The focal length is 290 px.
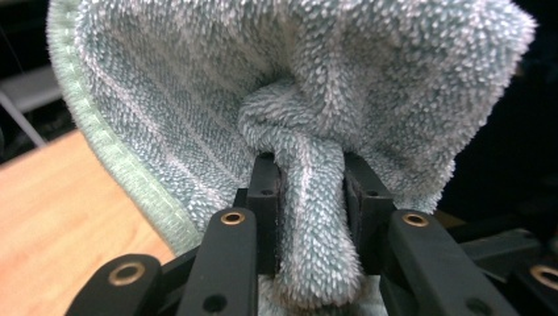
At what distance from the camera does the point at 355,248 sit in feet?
0.262

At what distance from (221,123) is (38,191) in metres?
0.328

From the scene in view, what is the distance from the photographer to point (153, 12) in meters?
0.084

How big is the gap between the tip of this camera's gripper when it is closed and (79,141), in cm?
38.7

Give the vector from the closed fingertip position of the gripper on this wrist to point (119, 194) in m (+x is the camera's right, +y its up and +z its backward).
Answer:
(-0.177, -0.030, -0.184)

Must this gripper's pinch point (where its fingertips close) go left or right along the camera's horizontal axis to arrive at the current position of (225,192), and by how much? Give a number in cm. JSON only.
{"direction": "left", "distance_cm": 2.7}

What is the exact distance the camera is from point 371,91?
85 millimetres

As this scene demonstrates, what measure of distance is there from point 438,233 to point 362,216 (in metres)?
0.018

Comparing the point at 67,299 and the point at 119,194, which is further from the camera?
the point at 119,194

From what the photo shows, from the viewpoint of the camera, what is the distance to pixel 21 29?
1370mm

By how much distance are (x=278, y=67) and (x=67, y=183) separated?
0.335 meters

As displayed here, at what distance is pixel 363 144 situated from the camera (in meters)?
0.094

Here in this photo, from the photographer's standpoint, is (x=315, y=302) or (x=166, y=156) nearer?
(x=315, y=302)

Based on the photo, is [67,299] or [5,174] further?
[5,174]

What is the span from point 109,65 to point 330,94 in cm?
7.1

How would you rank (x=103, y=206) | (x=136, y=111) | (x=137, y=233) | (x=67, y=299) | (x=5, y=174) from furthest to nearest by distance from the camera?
(x=5, y=174), (x=103, y=206), (x=137, y=233), (x=67, y=299), (x=136, y=111)

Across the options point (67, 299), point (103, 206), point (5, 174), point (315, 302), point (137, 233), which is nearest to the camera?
point (315, 302)

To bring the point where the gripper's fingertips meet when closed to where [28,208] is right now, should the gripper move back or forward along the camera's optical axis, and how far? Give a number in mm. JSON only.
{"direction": "forward", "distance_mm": 182}

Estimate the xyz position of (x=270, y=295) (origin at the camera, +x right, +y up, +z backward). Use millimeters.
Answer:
(-3, -39, -81)

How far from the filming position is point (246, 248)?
0.198 ft

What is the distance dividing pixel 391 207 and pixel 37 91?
1.879 meters

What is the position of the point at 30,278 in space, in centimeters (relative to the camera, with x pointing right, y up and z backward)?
(-20.4, -9.9, -23.3)

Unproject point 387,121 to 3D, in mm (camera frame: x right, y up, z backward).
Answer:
(33, 11, -88)

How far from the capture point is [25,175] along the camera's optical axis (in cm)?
33.9

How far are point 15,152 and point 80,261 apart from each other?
177.5 centimetres

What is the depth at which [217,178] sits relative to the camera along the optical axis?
0.322ft

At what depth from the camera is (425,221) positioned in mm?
70
